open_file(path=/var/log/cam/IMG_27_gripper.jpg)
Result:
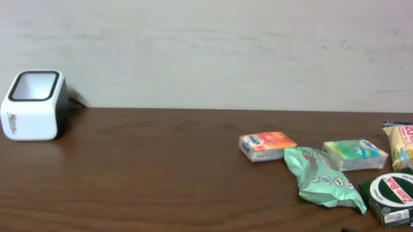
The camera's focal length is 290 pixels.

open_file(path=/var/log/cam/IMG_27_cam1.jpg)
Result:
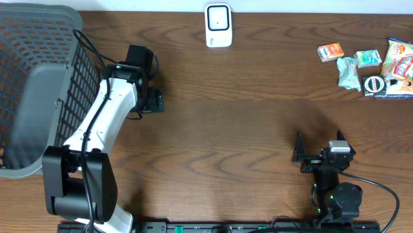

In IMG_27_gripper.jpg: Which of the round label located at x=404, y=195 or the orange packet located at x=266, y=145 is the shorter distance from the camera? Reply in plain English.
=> The round label is closest.
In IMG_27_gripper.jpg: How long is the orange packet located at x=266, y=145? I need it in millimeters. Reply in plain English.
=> It's 85 mm long.
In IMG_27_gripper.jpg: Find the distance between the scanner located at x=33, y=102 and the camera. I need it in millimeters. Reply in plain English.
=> It's 450 mm away.
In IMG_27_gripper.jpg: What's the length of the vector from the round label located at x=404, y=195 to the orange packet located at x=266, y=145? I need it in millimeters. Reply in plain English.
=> Around 179 mm, point to point.
